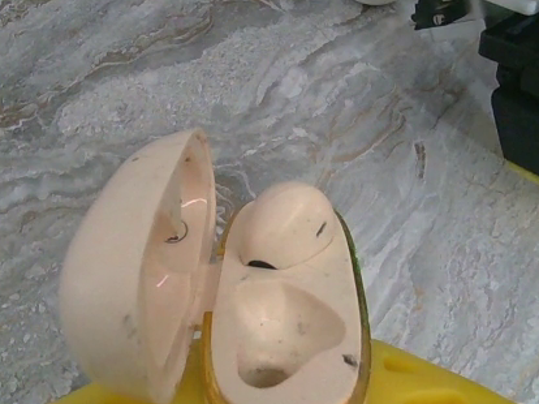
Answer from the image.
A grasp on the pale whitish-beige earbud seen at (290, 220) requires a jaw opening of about 14 mm.
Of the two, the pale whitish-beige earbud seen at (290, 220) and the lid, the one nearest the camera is the lid.
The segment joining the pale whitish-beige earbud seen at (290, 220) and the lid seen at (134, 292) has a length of 32 mm.
